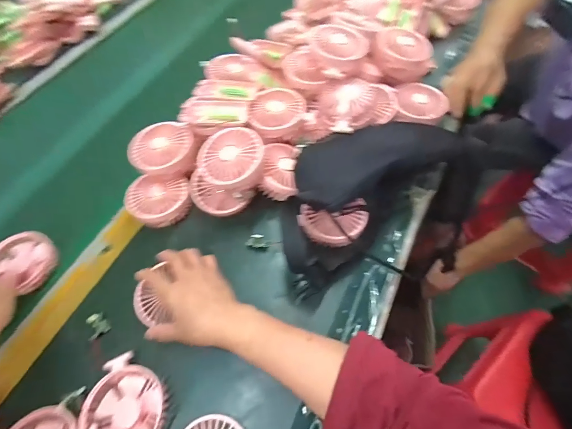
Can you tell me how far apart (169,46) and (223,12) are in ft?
0.681

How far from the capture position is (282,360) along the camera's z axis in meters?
0.348

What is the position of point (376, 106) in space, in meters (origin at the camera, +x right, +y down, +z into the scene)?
(0.146, -0.174, 0.514)

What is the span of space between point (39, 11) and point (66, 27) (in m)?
0.066

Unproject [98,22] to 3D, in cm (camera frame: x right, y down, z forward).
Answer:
(-48.6, -49.6, 82.8)

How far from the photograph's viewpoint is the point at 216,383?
0.470m

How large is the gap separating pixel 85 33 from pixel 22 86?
0.672ft

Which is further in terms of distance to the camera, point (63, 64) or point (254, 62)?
point (63, 64)

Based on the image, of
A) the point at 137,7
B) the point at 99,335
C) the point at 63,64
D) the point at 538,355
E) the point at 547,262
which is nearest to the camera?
the point at 99,335

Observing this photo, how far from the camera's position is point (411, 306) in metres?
1.002

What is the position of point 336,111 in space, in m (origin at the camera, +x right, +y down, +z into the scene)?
(0.076, -0.155, 0.480)

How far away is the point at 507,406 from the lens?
57.5 cm

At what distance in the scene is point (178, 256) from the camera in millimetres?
432

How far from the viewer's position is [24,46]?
79.2cm

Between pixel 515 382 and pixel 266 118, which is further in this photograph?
pixel 515 382

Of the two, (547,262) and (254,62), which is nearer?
(254,62)

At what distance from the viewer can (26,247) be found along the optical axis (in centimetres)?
48.2

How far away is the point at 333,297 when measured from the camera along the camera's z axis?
17.01 inches

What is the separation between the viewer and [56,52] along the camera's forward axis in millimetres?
773

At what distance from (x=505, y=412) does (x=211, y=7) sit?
4.107 ft

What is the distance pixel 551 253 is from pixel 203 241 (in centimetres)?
110.7

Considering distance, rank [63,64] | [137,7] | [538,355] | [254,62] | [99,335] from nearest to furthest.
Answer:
[99,335], [254,62], [538,355], [63,64], [137,7]

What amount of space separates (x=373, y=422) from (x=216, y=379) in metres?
0.252
